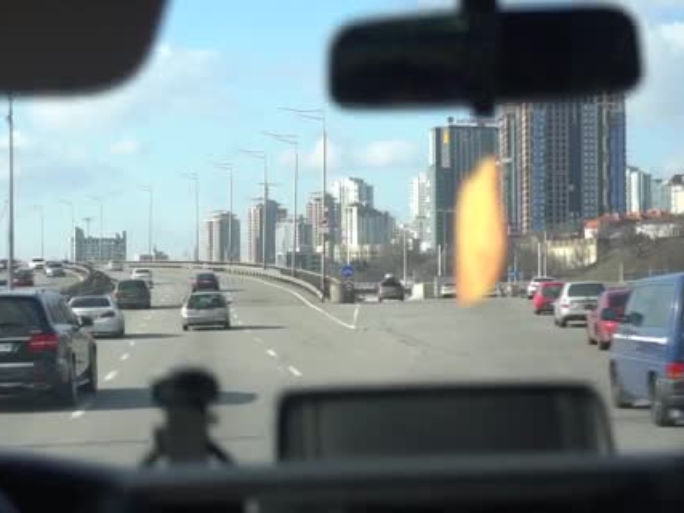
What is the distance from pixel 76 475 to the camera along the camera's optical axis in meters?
3.50

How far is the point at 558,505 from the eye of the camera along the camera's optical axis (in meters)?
2.95

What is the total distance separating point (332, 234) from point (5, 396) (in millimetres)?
46506

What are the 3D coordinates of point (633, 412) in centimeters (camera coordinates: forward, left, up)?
(1874, -370, -198)

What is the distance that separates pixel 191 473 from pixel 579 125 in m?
6.57

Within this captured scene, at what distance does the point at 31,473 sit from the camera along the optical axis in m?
3.60

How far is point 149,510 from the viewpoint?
2620mm

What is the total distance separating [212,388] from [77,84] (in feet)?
3.58

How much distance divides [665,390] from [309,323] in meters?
37.0

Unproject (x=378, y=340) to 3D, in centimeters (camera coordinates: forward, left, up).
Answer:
(3987, -100, -228)

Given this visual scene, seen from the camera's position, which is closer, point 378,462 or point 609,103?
point 378,462

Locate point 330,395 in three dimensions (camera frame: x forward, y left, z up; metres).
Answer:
(4.73, 0.04, -0.45)

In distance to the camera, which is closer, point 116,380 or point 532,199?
point 532,199

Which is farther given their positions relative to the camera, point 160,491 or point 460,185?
point 460,185

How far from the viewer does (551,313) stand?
182 ft

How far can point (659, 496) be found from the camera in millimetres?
2570

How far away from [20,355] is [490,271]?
27388 mm

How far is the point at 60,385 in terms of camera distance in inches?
839

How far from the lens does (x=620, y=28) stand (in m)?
4.77

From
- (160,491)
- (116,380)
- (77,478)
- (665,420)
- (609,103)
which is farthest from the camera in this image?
(116,380)

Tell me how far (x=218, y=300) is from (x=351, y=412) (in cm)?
4445

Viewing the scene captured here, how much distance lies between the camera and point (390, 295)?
7977cm

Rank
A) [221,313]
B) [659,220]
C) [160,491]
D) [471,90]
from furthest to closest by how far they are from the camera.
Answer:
1. [659,220]
2. [221,313]
3. [471,90]
4. [160,491]
